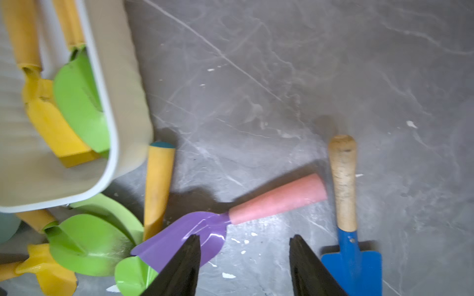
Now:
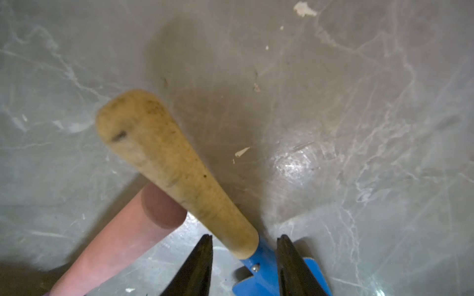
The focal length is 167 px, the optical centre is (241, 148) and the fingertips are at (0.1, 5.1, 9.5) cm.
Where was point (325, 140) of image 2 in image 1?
[403, 185]
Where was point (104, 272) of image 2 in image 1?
[279, 208]
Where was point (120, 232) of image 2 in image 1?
[302, 190]
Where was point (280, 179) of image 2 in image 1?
[372, 197]
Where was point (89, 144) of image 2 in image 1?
[286, 145]
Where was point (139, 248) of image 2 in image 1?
[307, 201]
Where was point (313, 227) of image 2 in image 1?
[382, 235]
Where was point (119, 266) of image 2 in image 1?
[288, 208]
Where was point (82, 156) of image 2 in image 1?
[280, 149]
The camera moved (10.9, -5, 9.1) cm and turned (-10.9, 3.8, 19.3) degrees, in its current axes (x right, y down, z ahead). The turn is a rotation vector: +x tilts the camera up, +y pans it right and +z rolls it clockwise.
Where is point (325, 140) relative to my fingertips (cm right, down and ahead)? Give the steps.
Same point in image 1: (403, 185)
Lens distortion: small
Corrected for the turn = (403, 185) rotated by (10.9, -3.8, -19.3) degrees = (382, 102)
Shift in x = 382 - 325 = 57 px
Pixels from centre = 382 - 241 = 141 px
Depth = (focal length * move right - pixels from centre * move ahead) / shift = (167 * 10.9 - 141 * 9.1) / 57 = (1820.3 - 1283.1) / 57 = 537.2 / 57 = 9.4 cm
Right of the camera = (x - centre x) * depth / focal length = (325 - 241) * 9.4 / 167 = 4.7 cm
Down from the camera = (y - centre y) * depth / focal length = (140 - 148) * 9.4 / 167 = -0.5 cm
Offset = (right, down, depth) - fingertips = (4.7, -0.5, 9.4) - (0.1, 5.1, 9.5) = (4.6, -5.6, -0.1) cm
Would the fingertips close on that exact spot? no
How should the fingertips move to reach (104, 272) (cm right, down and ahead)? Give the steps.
Same point in image 1: (279, 208)
Lens distortion: small
Corrected for the turn = (279, 208) rotated by (10.9, -3.8, -19.3) degrees = (278, 161)
Shift in x = 278 - 104 = 174 px
Pixels from centre = 278 - 241 = 37 px
Depth = (focal length * move right - pixels from centre * move ahead) / shift = (167 * 10.9 - 37 * 9.1) / 174 = (1820.3 - 336.7) / 174 = 1483.6 / 174 = 8.5 cm
Right of the camera ≈ -7.0 cm
Down from the camera ≈ 5.9 cm
Offset = (right, down, depth) - fingertips = (-7.0, 5.9, 8.5) - (0.1, 5.1, 9.5) = (-7.1, 0.8, -1.0) cm
Would the fingertips close on that exact spot? no
